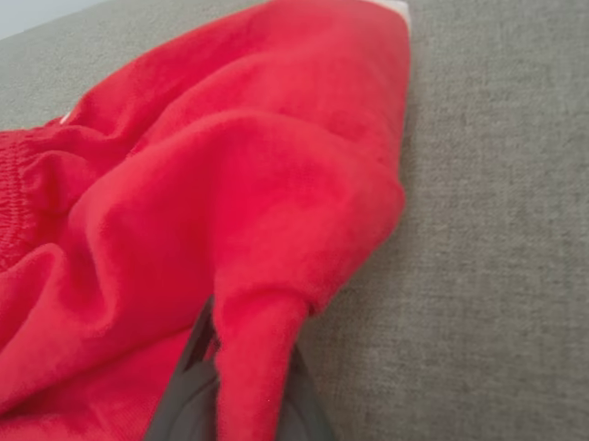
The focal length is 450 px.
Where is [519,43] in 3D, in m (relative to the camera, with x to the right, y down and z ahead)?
(0.070, -0.056, 0.151)

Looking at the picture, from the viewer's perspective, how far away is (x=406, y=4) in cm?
17.8

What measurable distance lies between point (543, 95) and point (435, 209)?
48 mm

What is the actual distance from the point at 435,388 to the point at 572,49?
0.112 meters

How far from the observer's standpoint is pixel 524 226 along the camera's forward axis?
0.115 m

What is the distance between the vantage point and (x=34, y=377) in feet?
0.338

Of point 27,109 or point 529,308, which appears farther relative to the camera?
point 27,109

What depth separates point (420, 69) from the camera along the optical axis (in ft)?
0.510

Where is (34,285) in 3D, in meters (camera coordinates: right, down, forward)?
(-0.072, 0.018, 0.115)

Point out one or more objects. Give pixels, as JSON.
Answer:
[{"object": "red garment", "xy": [184, 204]}]

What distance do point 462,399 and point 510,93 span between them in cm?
9.2

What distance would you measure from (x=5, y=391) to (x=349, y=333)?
0.288ft

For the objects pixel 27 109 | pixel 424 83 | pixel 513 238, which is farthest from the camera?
pixel 27 109

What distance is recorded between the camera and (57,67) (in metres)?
0.241

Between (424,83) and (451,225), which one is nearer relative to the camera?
(451,225)

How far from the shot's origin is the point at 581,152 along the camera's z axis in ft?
0.403

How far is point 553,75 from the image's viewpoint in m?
0.140

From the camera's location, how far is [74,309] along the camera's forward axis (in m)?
0.108
